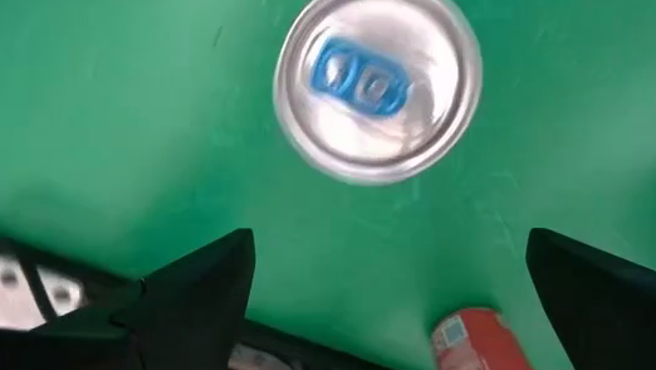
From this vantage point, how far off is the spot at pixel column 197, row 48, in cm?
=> around 22.7 cm
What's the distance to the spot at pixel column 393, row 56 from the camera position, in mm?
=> around 229 mm
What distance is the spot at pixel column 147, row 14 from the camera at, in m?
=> around 0.219 m
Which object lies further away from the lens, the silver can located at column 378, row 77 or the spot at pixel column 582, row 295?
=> the silver can located at column 378, row 77
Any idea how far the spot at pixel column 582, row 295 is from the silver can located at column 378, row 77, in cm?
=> around 17.6 cm
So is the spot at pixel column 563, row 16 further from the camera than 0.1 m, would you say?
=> yes
